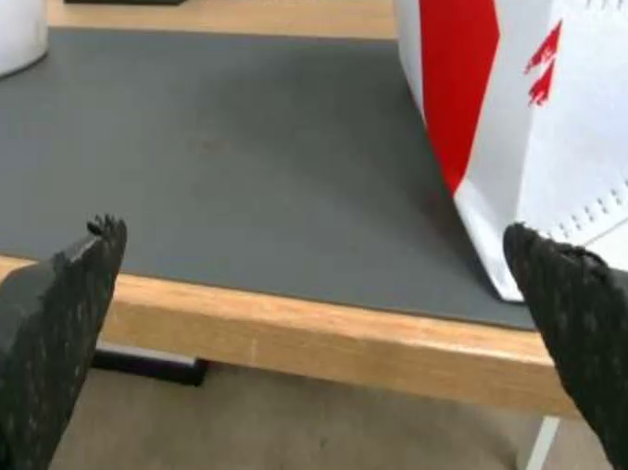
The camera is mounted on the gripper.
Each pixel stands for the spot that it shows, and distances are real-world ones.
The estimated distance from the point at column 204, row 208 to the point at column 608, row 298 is 9 in.
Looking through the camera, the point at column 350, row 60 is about 20 in away.
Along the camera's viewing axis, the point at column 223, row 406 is 46 in out.
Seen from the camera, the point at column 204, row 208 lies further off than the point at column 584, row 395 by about 7 in.
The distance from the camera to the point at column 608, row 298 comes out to 4 in.
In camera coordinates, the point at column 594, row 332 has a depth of 4 in.
